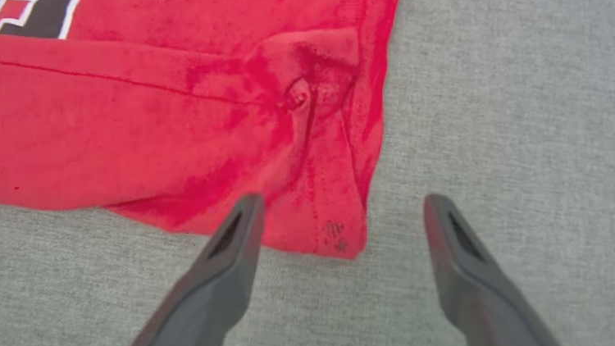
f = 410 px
**Question:** In this picture, how far from the camera is the spot at (315, 275)? Roughly is fine. Write numbers in words.
**Answer:** Sixteen centimetres.

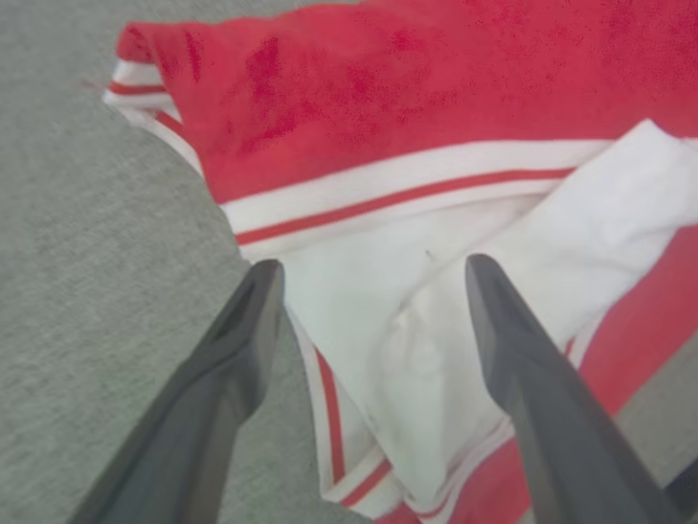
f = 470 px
**Question:** In this picture, how far from the camera is the spot at (386, 250)? Roughly is fine. Write numbers in words.
**Answer:** Fifteen centimetres.

